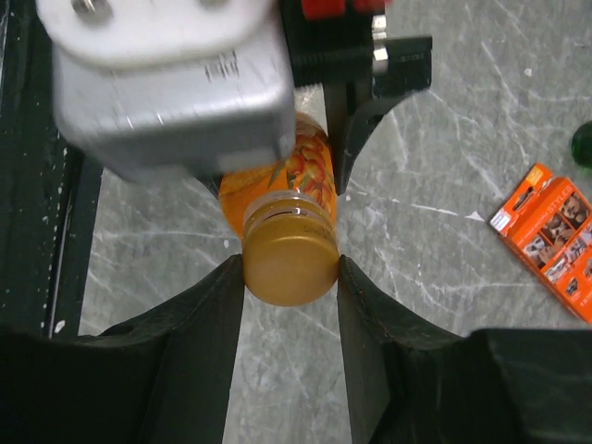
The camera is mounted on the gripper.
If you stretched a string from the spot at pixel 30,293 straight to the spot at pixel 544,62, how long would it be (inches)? I get 24.4 in.
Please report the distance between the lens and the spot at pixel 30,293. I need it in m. Roughly 0.368 m from the viewpoint.
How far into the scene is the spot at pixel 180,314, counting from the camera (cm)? Roughly 8.6 cm.
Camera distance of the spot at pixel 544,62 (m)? I'd estimate 0.421 m.
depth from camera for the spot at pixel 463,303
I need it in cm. It's roughly 45.5 cm from the lens.
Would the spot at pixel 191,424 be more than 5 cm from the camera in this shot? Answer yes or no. Yes
